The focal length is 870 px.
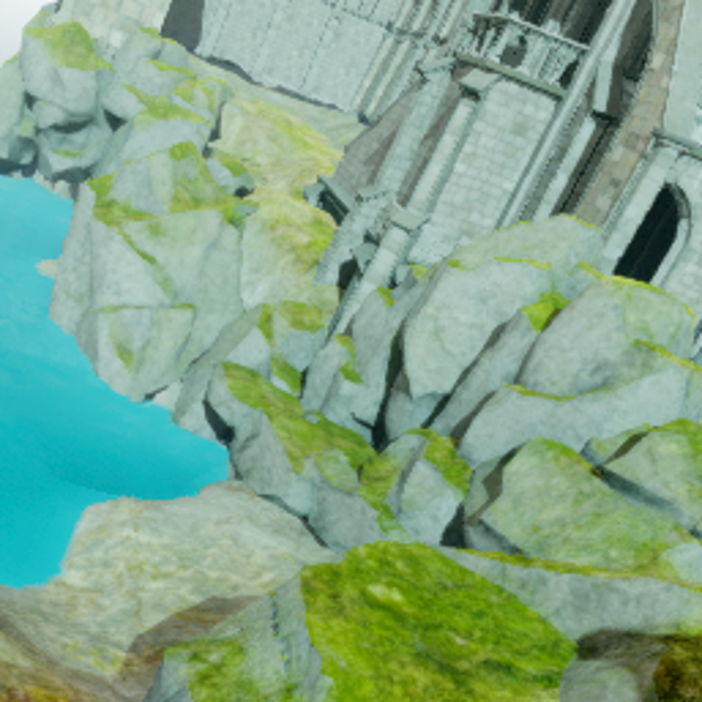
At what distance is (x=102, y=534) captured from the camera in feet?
63.8

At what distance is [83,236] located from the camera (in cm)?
2991

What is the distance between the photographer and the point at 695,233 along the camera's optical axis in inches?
1160

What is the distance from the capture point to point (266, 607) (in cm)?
661

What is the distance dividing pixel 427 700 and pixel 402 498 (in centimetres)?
1488

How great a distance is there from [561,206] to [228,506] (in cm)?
1355

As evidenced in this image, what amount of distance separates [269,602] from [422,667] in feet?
3.76

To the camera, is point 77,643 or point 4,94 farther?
point 4,94

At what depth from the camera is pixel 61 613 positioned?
16.7m

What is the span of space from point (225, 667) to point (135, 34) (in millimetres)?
42422

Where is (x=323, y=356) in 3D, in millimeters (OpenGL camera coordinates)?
(-979, -111, -26387)

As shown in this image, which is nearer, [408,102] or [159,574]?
[159,574]

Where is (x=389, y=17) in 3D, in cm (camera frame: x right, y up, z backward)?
(230, 2301, -6079)

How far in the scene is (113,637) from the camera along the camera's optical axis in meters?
16.3

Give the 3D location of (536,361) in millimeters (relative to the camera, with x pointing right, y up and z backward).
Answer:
(3816, -164, -20655)

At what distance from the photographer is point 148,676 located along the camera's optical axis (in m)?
15.2

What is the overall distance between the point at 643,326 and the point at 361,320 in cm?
898

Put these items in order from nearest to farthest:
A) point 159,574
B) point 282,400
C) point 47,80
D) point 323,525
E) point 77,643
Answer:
point 77,643 < point 159,574 < point 323,525 < point 282,400 < point 47,80

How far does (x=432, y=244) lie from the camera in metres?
28.9

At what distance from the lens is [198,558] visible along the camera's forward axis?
64.4 ft

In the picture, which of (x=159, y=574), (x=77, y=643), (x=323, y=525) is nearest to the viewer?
(x=77, y=643)

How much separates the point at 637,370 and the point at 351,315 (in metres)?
11.3

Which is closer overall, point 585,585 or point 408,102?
point 585,585
